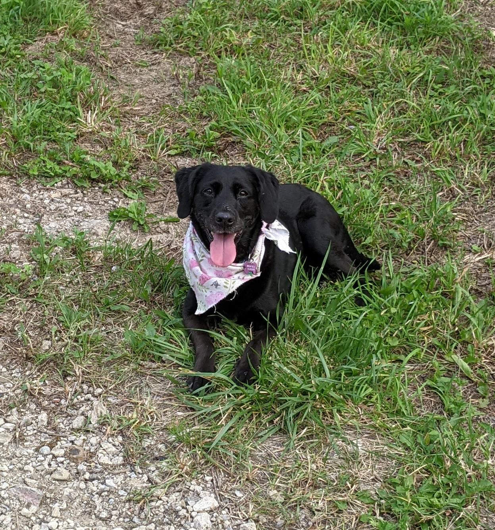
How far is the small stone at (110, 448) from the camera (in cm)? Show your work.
Endpoints: (102, 442), (114, 454)
True size ≈ 7.8 cm
Size in pixels = √((114 − 102)² + (454 − 442)²) = 17 px
Focal length ≈ 690 px
Distance = focal length × true size ÷ size in pixels = 690 × 7.8 ÷ 17 = 316.6 cm
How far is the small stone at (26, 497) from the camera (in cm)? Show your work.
Endpoints: (10, 489), (41, 500)
True size ≈ 13.9 cm
Size in pixels = √((41 − 10)² + (500 − 489)²) = 33 px
Distance = focal length × true size ÷ size in pixels = 690 × 13.9 ÷ 33 = 290.6 cm
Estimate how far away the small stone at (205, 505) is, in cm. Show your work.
Endpoints: (192, 510), (217, 501)
True size ≈ 11.2 cm
Size in pixels = √((217 − 192)² + (510 − 501)²) = 27 px
Distance = focal length × true size ÷ size in pixels = 690 × 11.2 ÷ 27 = 286.2 cm
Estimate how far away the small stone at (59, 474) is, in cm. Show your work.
Endpoints: (51, 475), (70, 475)
True size ≈ 8.6 cm
Size in pixels = 70 − 51 = 19 px
Distance = focal length × true size ÷ size in pixels = 690 × 8.6 ÷ 19 = 312.3 cm
